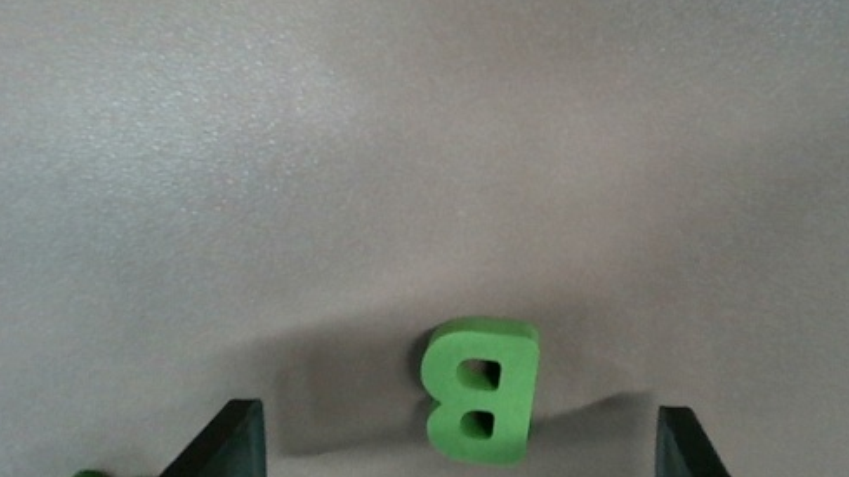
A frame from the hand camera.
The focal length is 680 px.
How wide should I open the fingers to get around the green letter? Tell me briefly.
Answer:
The green letter measures 2.4 cm across.
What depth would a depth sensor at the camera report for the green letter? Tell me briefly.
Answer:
Looking through the camera, the green letter is about 15.2 cm away.
